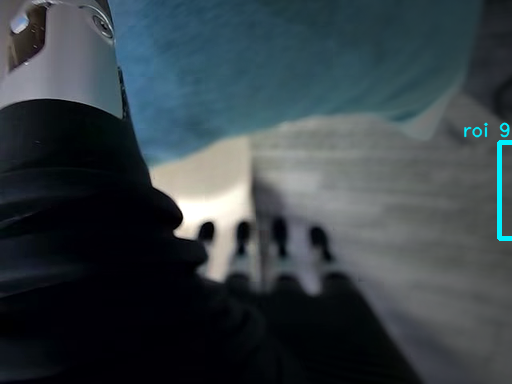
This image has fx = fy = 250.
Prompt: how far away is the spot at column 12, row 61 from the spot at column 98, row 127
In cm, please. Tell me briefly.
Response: Roughly 4 cm.

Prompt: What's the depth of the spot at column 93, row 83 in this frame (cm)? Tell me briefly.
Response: It's 8 cm away.

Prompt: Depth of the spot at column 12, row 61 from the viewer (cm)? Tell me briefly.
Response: 8 cm, roughly.

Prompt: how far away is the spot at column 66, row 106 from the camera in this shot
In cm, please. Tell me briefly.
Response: 7 cm.

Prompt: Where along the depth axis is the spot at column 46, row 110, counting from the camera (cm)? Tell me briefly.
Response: Close to 7 cm.

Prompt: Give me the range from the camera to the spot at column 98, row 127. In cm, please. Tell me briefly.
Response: Maybe 7 cm.

